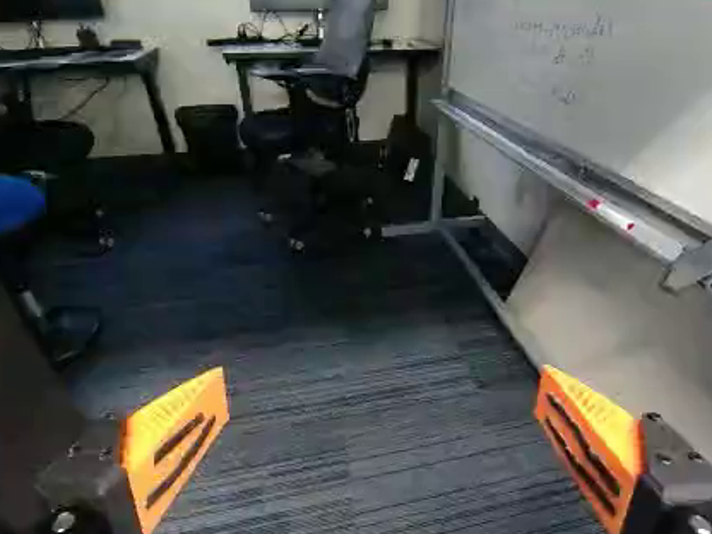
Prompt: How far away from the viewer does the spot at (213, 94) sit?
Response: From the lens, the spot at (213, 94) is about 2.82 metres away.

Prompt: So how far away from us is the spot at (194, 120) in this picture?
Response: Seen from the camera, the spot at (194, 120) lies at a depth of 2.68 metres.

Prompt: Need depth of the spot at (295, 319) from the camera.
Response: The spot at (295, 319) has a depth from the camera of 1.57 metres.

